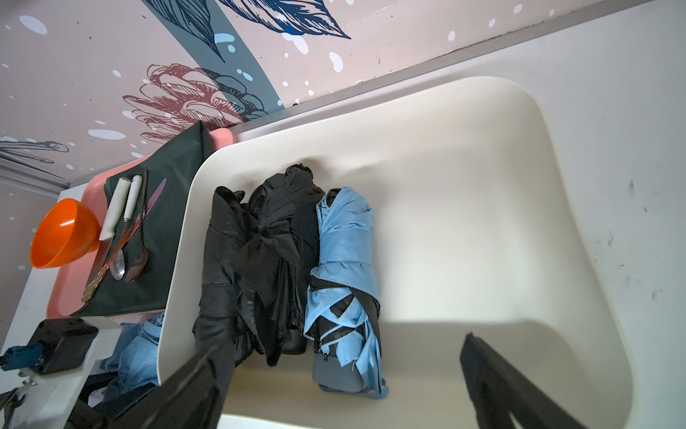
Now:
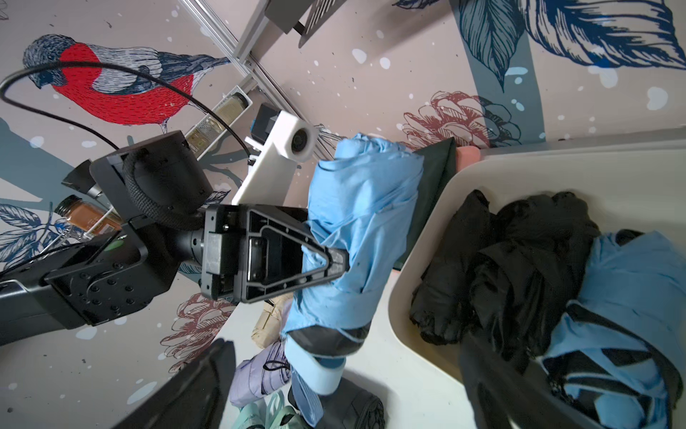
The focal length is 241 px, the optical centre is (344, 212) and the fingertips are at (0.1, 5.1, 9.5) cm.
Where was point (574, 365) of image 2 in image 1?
[321, 328]
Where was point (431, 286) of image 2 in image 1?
[204, 316]
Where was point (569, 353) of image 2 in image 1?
[316, 320]
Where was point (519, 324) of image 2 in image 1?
[275, 319]
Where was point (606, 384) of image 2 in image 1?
[338, 332]
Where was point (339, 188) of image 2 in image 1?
out of view
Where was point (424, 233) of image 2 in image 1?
[182, 258]
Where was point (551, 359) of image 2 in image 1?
[310, 330]
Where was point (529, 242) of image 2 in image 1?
[272, 230]
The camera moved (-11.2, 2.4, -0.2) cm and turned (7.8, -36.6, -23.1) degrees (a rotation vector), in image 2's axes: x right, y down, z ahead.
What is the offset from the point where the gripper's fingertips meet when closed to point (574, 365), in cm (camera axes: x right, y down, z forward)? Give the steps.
In image 1: (321, 328)
Lens distortion: small
With the camera's turn undone = (321, 328) rotated by (-7.8, 36.6, 23.1) degrees = (425, 397)
Parallax in x = 425 - 574 = -149 px
Pixels from centre = 425 - 344 = 81 px
Depth = (focal length * move right - pixels from centre * move ahead) / parallax = (241 * (-11.2) - 81 * (-0.2)) / (-149) = (-2699.2 - (-16.2)) / (-149) = -2683 / (-149) = 18.0 cm
Right of the camera ≈ 17.2 cm
Down from the camera ≈ 10.8 cm
Offset = (right, down, depth) - fingertips = (17.2, 10.8, 18.0) - (0.1, 5.1, 9.5) = (17.1, 5.7, 8.5) cm
Between the fingers? no
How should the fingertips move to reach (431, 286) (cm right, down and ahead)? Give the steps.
In image 1: (204, 316)
Lens distortion: small
With the camera's turn undone = (204, 316) rotated by (-7.8, 36.6, 23.1) degrees = (334, 307)
Parallax in x = 334 - 431 = -97 px
Pixels from centre = 334 - 344 = -10 px
Depth = (focal length * move right - pixels from centre * move ahead) / parallax = (241 * (-11.2) - (-10) * (-0.2)) / (-97) = (-2699.2 - 2) / (-97) = -2701.2 / (-97) = 27.8 cm
Right of the camera ≈ 10.1 cm
Down from the camera ≈ 8.0 cm
Offset = (right, down, depth) - fingertips = (10.1, 8.0, 27.8) - (0.1, 5.1, 9.5) = (10.0, 2.9, 18.3) cm
Between the fingers? no
